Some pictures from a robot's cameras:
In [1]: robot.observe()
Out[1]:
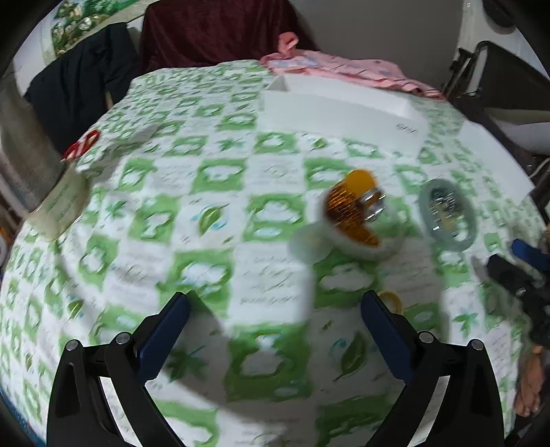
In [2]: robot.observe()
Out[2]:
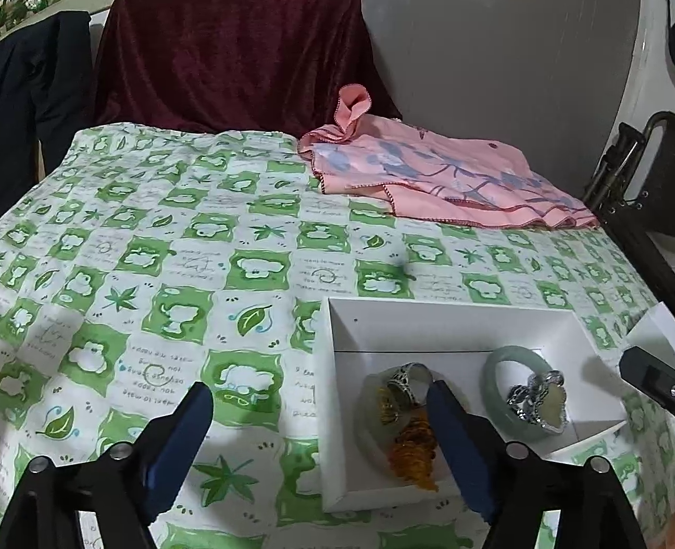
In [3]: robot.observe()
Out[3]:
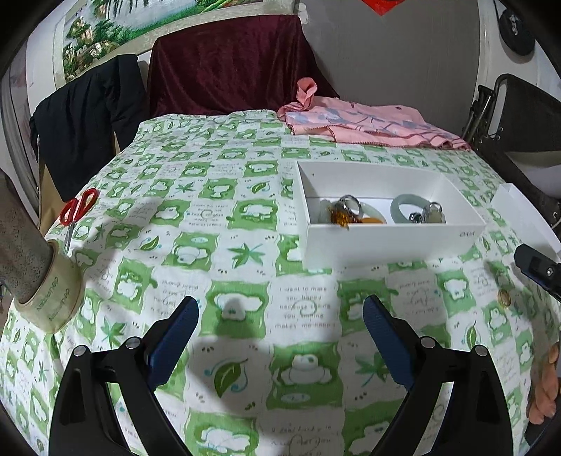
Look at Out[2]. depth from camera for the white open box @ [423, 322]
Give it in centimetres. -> 17.4
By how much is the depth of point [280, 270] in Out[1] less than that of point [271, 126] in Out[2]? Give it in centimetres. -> 32.8
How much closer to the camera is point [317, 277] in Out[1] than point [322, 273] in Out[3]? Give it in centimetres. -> 4.1
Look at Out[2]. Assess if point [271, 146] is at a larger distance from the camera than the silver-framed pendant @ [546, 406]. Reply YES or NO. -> YES
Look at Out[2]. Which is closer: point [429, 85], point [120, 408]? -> point [120, 408]
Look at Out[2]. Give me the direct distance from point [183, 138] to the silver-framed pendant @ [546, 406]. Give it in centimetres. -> 52.7
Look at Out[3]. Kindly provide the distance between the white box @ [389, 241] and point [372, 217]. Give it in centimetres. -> 5.9
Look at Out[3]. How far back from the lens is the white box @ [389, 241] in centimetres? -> 14.6
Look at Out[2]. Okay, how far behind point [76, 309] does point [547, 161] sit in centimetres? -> 52.5
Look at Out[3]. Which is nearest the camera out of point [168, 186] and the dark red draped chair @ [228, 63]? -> point [168, 186]
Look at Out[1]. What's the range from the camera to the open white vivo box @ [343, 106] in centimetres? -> 17.8
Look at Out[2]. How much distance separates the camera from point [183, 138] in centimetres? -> 41.4
